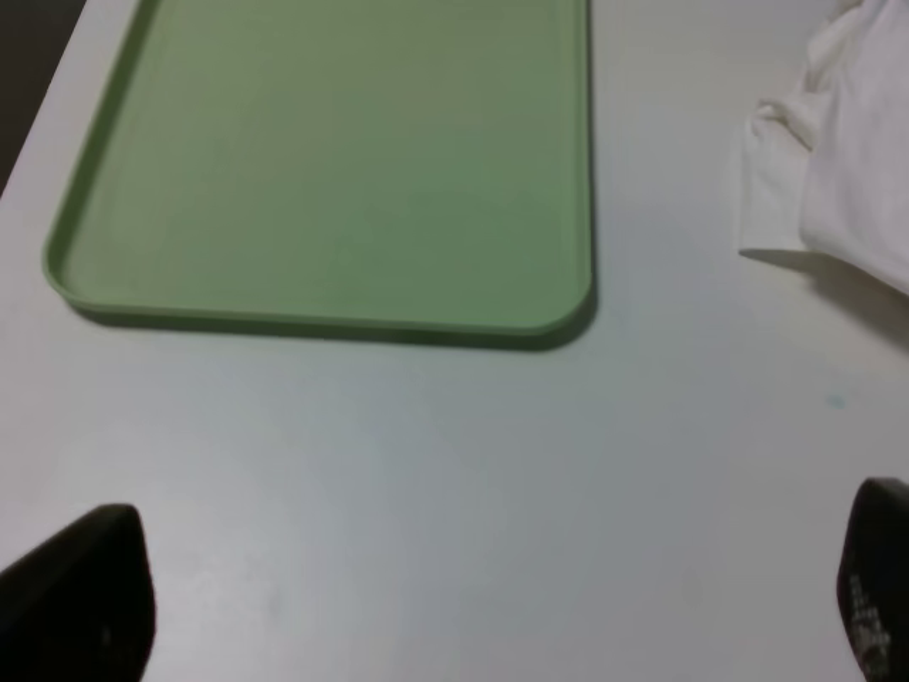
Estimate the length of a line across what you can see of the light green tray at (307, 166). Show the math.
Real size ≈ 26.5 cm
Edges: (75, 172), (588, 172)
Apparent size = 588 - 75 = 513 px
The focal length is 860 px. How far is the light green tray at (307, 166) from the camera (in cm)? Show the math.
Depth = focal length × real size / apparent size = 860 × 26.5 / 513 = 44.4 cm
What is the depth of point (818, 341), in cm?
39.5
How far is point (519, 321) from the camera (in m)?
0.41
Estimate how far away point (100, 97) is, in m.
0.48
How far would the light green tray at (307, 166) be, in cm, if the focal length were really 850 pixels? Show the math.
Depth = focal length × real size / apparent size = 850 × 26.5 / 513 = 43.9 cm
